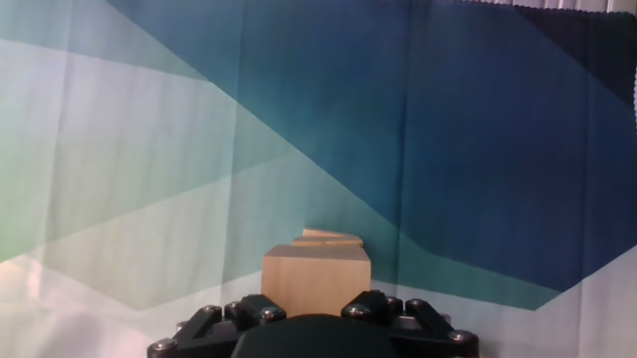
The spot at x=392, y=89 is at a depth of 55.4cm.
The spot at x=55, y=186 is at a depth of 54.5cm.
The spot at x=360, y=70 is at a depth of 55.6cm.
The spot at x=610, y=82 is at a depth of 55.3cm.
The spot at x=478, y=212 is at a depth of 54.1cm.
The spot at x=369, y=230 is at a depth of 54.0cm.
